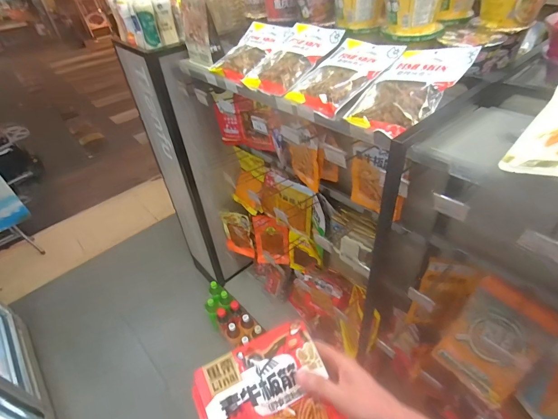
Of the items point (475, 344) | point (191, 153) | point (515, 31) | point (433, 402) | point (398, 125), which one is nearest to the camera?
point (398, 125)

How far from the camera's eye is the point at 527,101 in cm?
62.9

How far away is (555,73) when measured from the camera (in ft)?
2.270

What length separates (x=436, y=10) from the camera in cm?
71.2

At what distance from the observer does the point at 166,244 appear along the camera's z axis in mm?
1810

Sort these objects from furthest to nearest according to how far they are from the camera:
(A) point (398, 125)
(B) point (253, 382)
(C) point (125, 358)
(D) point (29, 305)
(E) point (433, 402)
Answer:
(C) point (125, 358)
(D) point (29, 305)
(E) point (433, 402)
(A) point (398, 125)
(B) point (253, 382)

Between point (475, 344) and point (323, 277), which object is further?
point (323, 277)

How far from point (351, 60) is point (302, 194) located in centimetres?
51.2

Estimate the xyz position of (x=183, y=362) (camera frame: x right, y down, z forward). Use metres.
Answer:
(-0.494, 0.793, 1.681)

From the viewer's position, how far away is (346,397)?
38.3cm

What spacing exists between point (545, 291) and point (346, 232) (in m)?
0.494

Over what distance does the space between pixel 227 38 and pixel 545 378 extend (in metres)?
1.394

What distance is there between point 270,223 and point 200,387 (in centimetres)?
102.9

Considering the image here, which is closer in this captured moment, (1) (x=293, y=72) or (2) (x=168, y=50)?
(1) (x=293, y=72)

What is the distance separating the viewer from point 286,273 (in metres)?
1.554

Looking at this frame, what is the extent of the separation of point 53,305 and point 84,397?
0.429 meters

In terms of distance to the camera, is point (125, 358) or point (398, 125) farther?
point (125, 358)

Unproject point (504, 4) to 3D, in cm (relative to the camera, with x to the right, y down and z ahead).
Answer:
(47.8, -43.4, 68.7)

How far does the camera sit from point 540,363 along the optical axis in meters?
0.740

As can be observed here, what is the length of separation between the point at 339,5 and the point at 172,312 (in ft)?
5.266

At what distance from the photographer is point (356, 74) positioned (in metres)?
0.703

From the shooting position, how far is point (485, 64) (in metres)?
0.693

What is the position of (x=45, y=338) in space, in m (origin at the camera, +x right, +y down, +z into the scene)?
(-1.027, 0.569, 1.426)
